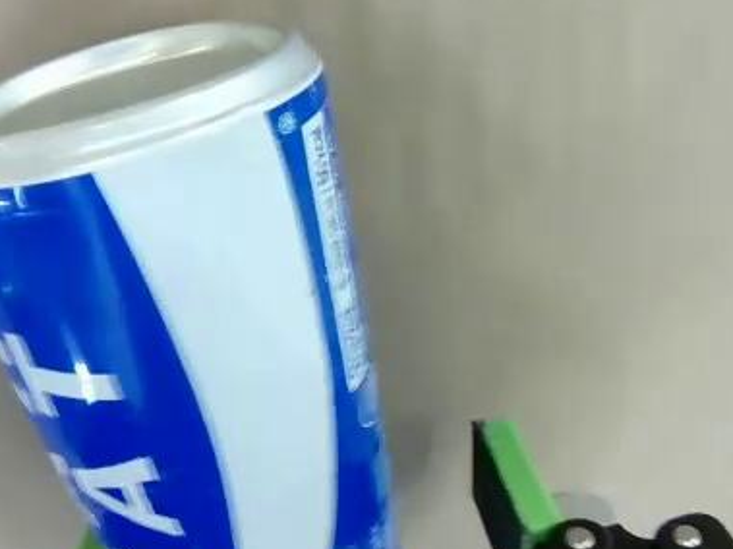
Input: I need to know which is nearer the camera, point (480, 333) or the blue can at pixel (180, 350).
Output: It's the blue can at pixel (180, 350).
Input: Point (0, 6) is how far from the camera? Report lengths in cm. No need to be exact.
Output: Somewhere near 8 cm.
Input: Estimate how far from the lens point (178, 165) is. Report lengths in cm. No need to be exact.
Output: Close to 7 cm.
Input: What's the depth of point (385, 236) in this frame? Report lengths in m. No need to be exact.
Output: Depth: 0.12 m.
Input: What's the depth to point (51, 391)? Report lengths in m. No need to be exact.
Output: Close to 0.08 m.
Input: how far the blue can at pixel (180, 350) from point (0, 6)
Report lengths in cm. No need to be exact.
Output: It's about 5 cm.
